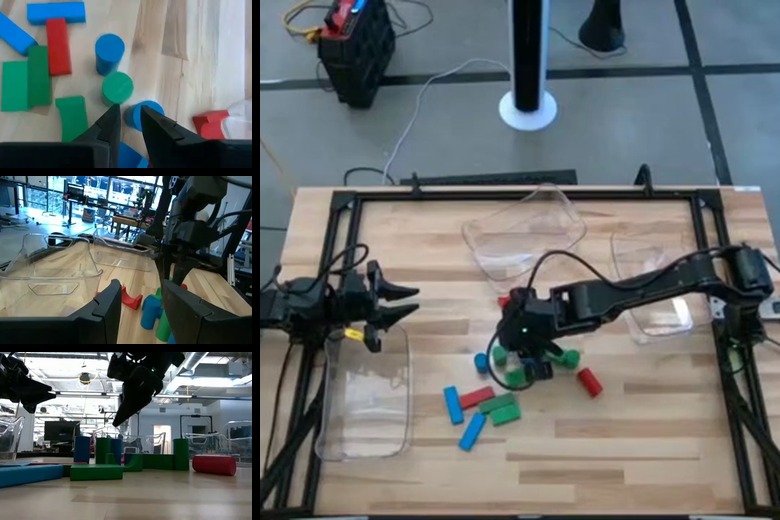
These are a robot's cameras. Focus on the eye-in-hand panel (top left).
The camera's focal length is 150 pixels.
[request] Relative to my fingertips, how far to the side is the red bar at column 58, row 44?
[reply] 8.7 cm left.
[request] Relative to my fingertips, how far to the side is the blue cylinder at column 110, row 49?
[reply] 1.9 cm left.
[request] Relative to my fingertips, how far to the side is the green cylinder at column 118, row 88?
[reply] 1.1 cm left.
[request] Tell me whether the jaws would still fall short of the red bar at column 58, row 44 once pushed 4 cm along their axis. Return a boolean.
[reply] True
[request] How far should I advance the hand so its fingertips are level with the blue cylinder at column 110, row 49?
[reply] 5.5 cm.
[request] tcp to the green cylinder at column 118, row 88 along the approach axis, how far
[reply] 3.7 cm.
